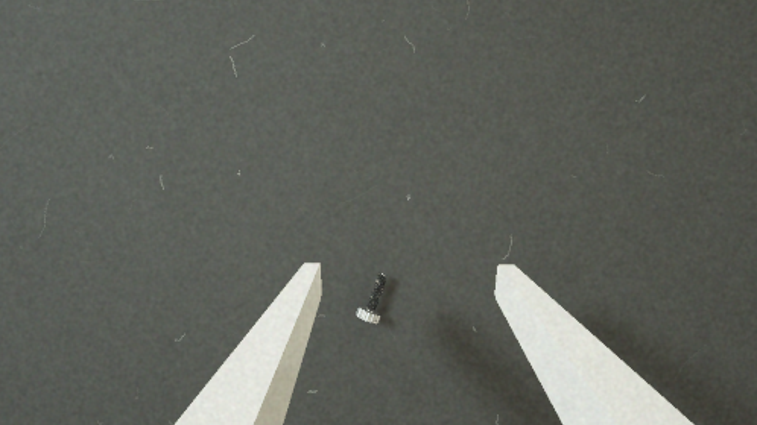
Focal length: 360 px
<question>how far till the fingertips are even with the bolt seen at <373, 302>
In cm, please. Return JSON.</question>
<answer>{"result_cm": 3.5}</answer>
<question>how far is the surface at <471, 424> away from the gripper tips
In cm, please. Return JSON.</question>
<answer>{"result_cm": 8.9}</answer>
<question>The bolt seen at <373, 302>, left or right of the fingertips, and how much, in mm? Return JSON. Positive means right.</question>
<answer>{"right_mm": -14}</answer>
